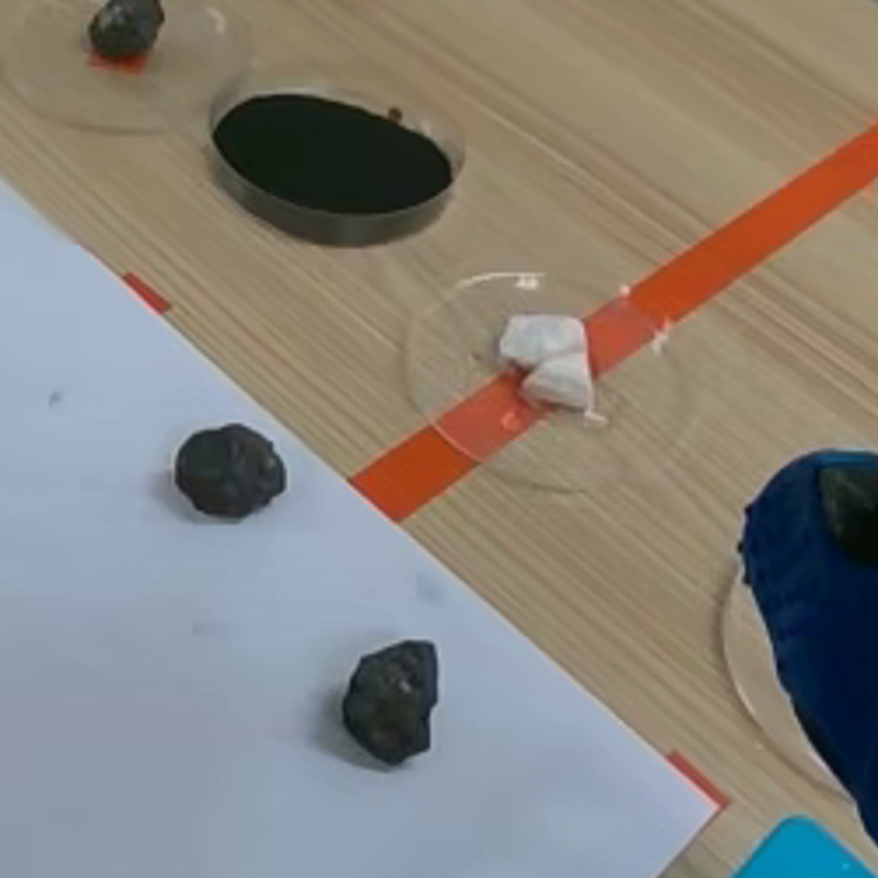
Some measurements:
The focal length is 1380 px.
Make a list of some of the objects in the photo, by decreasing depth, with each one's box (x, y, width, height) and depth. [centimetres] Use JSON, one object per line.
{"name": "black powder dish", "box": [210, 80, 252, 168], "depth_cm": 47.1}
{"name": "white stone", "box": [497, 315, 91, 56], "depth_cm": 42.2}
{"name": "clear petri dish", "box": [406, 269, 283, 224], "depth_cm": 42.1}
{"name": "white stone", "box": [521, 350, 74, 63], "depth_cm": 41.4}
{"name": "clear petri dish", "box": [721, 560, 112, 217], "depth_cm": 37.6}
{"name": "dark rock", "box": [175, 423, 112, 98], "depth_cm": 36.5}
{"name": "dark rock", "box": [343, 640, 94, 126], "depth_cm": 32.7}

